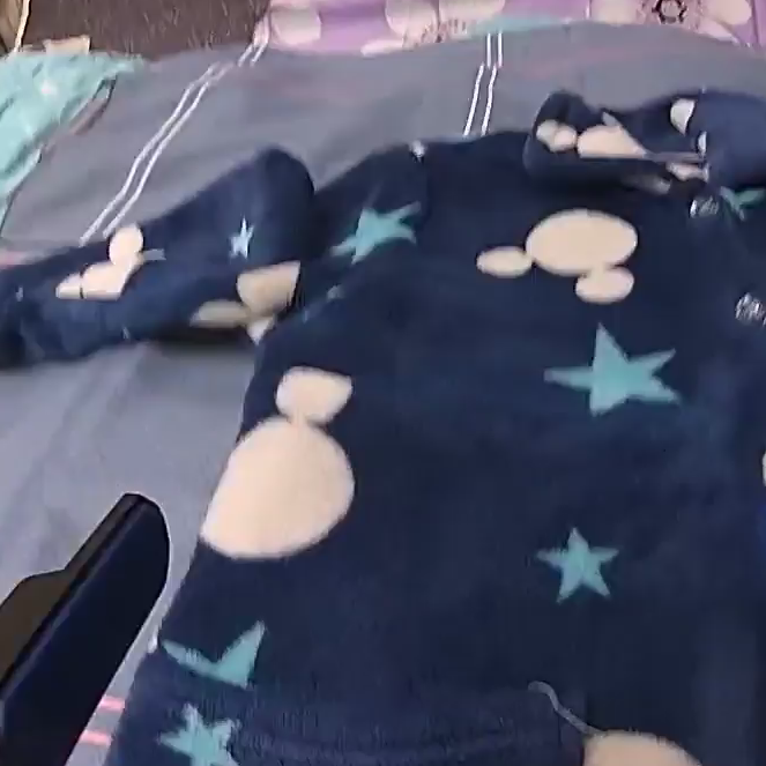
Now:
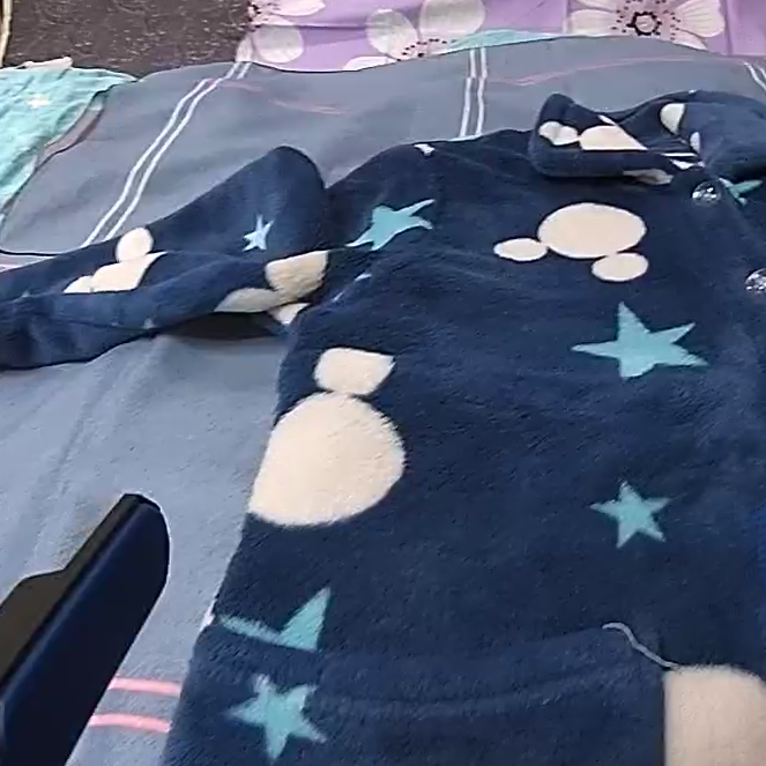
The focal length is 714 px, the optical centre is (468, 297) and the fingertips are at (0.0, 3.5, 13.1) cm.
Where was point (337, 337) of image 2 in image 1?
[301, 357]
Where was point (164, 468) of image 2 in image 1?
[135, 480]
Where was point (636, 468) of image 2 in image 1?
[589, 513]
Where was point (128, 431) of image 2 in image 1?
[103, 441]
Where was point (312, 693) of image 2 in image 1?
[236, 729]
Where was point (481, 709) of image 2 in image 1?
[396, 761]
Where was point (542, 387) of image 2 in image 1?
[504, 418]
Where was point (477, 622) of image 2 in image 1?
[407, 668]
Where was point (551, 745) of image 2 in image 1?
out of view
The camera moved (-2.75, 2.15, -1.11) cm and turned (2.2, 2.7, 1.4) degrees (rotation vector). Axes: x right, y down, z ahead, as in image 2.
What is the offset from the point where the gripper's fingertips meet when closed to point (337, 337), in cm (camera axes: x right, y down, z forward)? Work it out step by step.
Same point in image 1: (301, 357)
Lens distortion: small
Corrected for the turn = (301, 357) rotated by (-2.2, -2.7, -1.4) degrees = (266, 390)
Shift in x = 266 - 337 = -71 px
Pixels from centre = 266 - 468 = -202 px
Depth = (focal length × move right - pixels from centre × move ahead) / shift = (714 × (-2.75) - (-202) × (-1.11)) / (-71) = (-1963.5 - 224.22) / (-71) = -2187.72 / (-71) = 30.8 cm
Right of the camera = (x - centre x) × depth / focal length = (337 - 468) × 30.8 / 714 = -5.7 cm
Down from the camera = (y - centre y) × depth / focal length = (337 - 297) × 30.8 / 714 = 1.7 cm
From the fingertips = (right, down, depth) - fingertips = (-5.7, 1.7, 30.8) - (0.0, 3.5, 13.1) = (-5.7, -1.8, 17.7) cm
Between the fingers? no
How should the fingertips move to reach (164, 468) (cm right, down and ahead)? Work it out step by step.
Same point in image 1: (135, 480)
Lens distortion: too large to triangulate
Depth ≈ 27.5 cm
Right of the camera ≈ -12.8 cm
Down from the camera ≈ 7.2 cm
From the fingertips = (right, down, depth) - fingertips = (-12.8, 7.2, 27.5) - (0.0, 3.5, 13.1) = (-12.8, 3.7, 14.4) cm
Between the fingers? no
